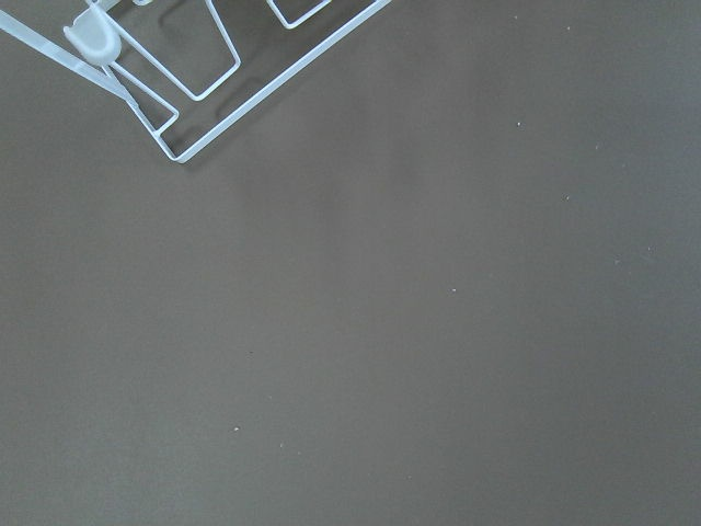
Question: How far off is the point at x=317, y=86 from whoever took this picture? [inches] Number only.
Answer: 15.1

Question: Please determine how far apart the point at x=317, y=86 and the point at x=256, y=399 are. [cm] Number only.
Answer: 24.5

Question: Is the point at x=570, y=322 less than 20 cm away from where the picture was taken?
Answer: no

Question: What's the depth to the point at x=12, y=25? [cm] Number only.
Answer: 26.7

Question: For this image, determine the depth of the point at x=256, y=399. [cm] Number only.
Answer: 40.0

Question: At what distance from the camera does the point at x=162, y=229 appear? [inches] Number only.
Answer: 15.6

